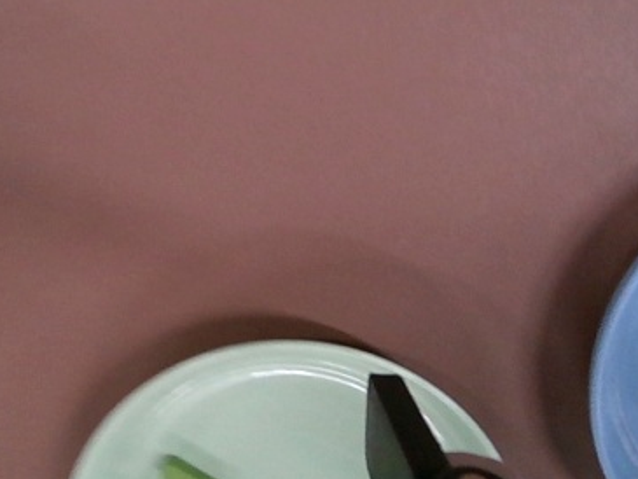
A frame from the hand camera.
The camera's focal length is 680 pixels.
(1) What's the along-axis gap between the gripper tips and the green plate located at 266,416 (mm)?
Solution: 137 mm
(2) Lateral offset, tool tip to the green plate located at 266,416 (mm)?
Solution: Right: 32 mm
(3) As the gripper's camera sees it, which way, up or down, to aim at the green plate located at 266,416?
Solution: Down
